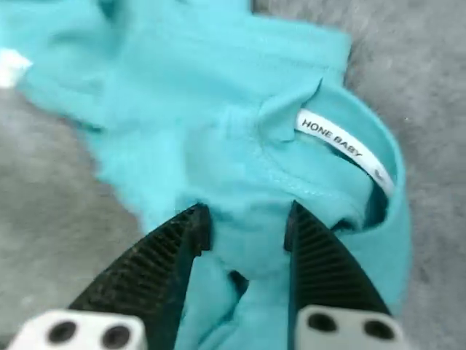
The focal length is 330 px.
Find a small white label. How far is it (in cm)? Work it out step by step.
Pixel: (15, 65)
Endpoints: (16, 51), (16, 84)
Size in the image = 84 - 51 = 33 px
Physical size ≈ 1.6 cm
Depth = focal length * physical size / size in the image = 330 * 1.6 / 33 = 16.0 cm
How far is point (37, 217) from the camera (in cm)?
18.3
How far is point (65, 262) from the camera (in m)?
0.19
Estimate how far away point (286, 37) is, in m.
0.14
